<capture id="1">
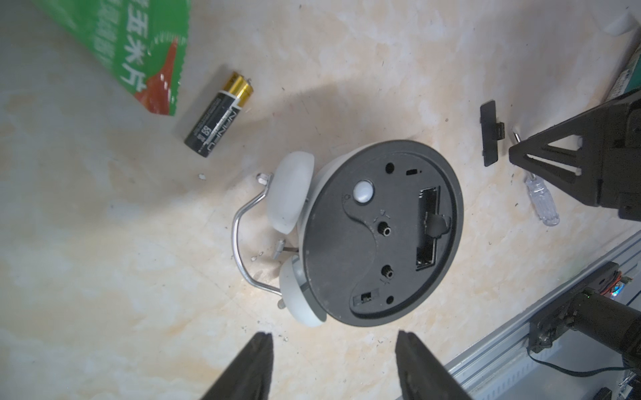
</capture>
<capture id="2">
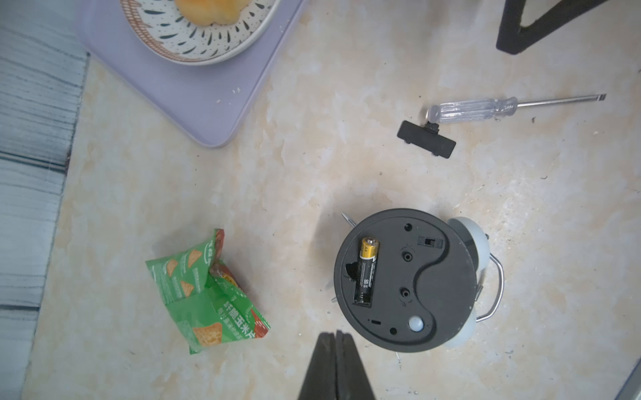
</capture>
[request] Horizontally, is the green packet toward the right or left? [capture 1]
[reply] Left.
